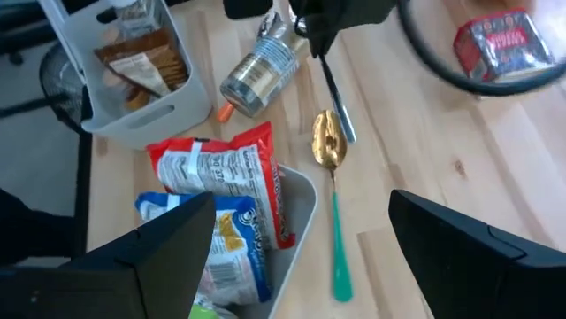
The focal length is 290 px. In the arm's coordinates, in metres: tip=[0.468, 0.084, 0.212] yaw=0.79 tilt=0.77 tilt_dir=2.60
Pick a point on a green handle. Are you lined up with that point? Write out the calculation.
Green handle: pixel (342, 284)
Going straight down, the gripper lands at: (336, 249)
Gap right in the picture ≈ 0.004 m
Gap up in the picture ≈ -0.034 m
Picture right, in the arm's axes = (cos(yaw), sin(yaw)) = (cos(0.79), sin(0.79)) = (0.704, 0.710)
Picture up, in the arm's axes = (-sin(yaw), cos(yaw)) = (-0.710, 0.704)
Move = gap right * picture right + gap up * picture up = 0.004 * (0.704, 0.710) + (-0.034) * (-0.710, 0.704) = (0.027, -0.021) m
New position = tip + move = (0.468, 0.084) + (0.027, -0.021) = (0.495, 0.063) m
Distance to move = sqrt(0.027^2 + (-0.021)^2) = 0.034 m
Lined up (within 0.02 m)? 0.034 >= 0.02, so no
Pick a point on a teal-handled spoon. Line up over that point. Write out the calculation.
Teal-handled spoon: pixel (329, 138)
Going straight down, the gripper lands at: (336, 249)
Gap right in the picture ≈ 0.001 m
Gap up in the picture ≈ 0.117 m
Picture right, in the arm's axes = (cos(yaw), sin(yaw)) = (cos(0.79), sin(0.79)) = (0.704, 0.710)
Picture up, in the arm's axes = (-sin(yaw), cos(yaw)) = (-0.710, 0.704)
Move = gap right * picture right + gap up * picture up = 0.001 * (0.704, 0.710) + 0.117 * (-0.710, 0.704) = (-0.082, 0.083) m
New position = tip + move = (0.468, 0.084) + (-0.082, 0.083) = (0.386, 0.167) m
Distance to move = sqrt((-0.082)^2 + 0.083^2) = 0.117 m
Already lined up (within 0.02 m)? 0.117 >= 0.02, so no
